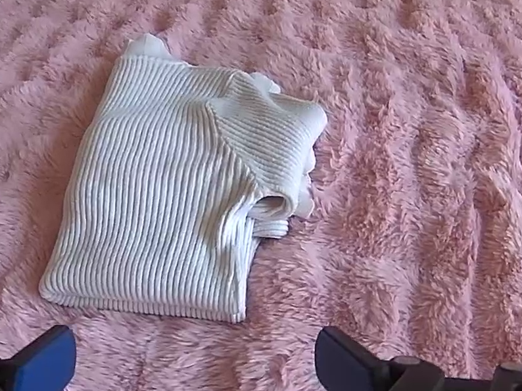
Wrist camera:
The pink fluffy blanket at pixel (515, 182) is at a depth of 41.6 centimeters.
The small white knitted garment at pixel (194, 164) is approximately 18.5 centimeters in width.
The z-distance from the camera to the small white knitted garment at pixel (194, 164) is 39.0 centimeters.
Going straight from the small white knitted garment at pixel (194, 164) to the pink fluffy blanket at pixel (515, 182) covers 32.3 centimeters.
